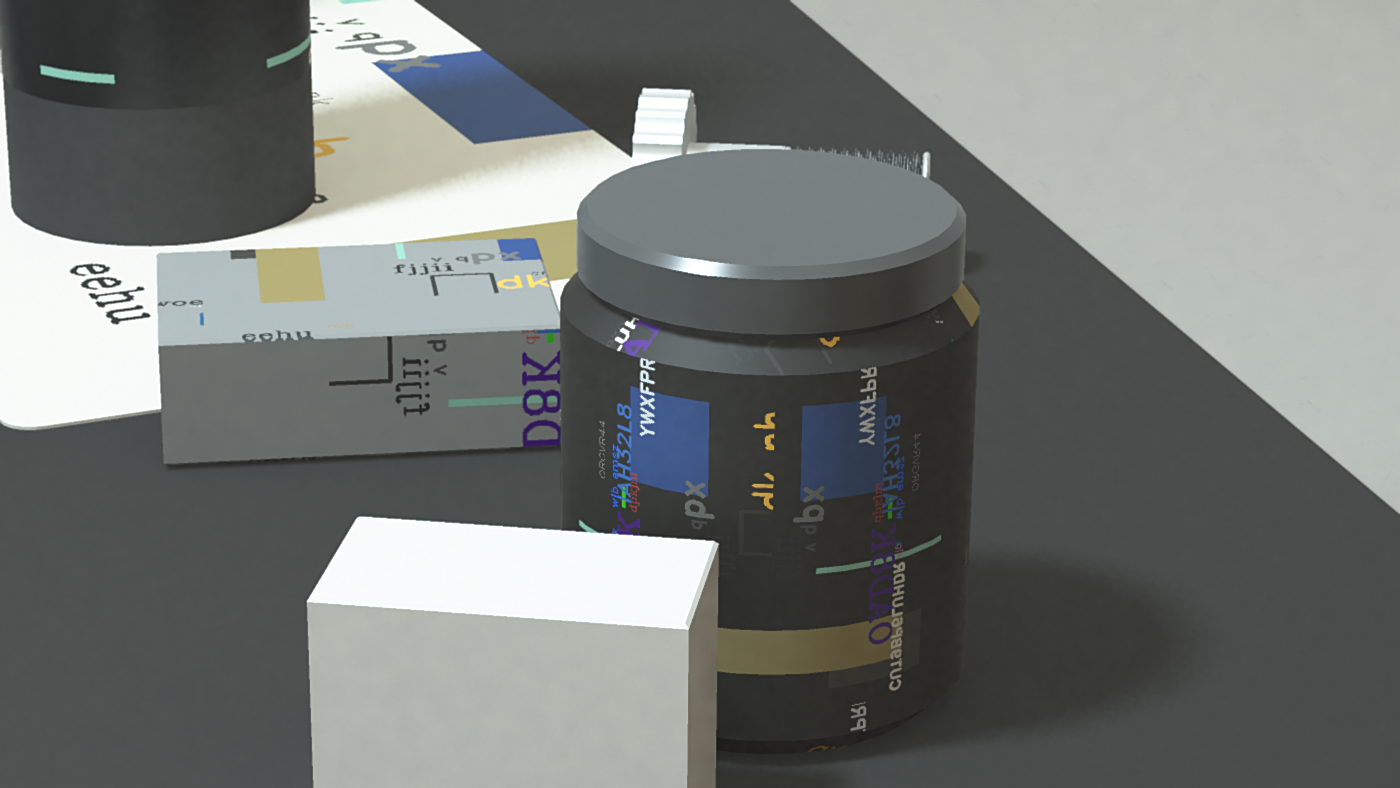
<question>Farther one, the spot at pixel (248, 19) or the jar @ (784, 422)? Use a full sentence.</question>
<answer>Measured from the camera, the farther of the spot at pixel (248, 19) and the jar @ (784, 422) is the spot at pixel (248, 19).</answer>
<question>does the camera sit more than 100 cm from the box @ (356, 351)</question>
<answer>No</answer>
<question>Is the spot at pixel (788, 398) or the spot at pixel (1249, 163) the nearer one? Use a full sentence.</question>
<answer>Of the spot at pixel (788, 398) and the spot at pixel (1249, 163), the one in front from the camera's view is the spot at pixel (788, 398).</answer>
